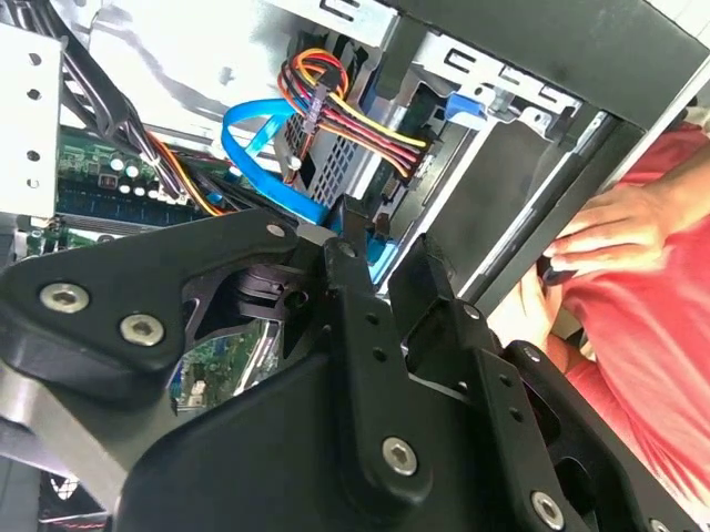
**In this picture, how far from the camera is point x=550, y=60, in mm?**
156 millimetres

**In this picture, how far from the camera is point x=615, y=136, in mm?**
192 millimetres

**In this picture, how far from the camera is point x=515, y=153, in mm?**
241 millimetres

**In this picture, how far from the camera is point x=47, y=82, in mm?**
123 millimetres

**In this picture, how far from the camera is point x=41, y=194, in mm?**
143 millimetres

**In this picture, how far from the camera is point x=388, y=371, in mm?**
81 millimetres

